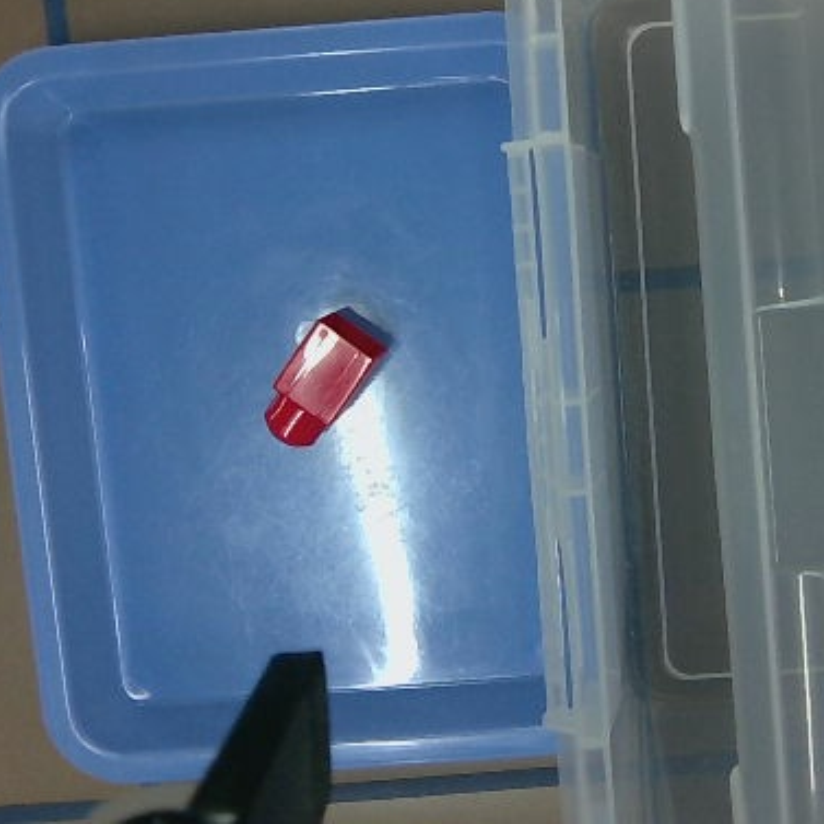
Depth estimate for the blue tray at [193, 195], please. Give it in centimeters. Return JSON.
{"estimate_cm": 46.8}
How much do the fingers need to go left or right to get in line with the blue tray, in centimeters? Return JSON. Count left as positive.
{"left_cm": 18.1}
